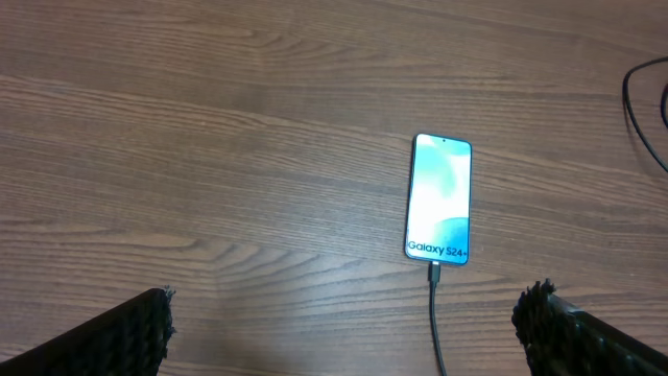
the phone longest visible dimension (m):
0.156
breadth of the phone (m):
0.076
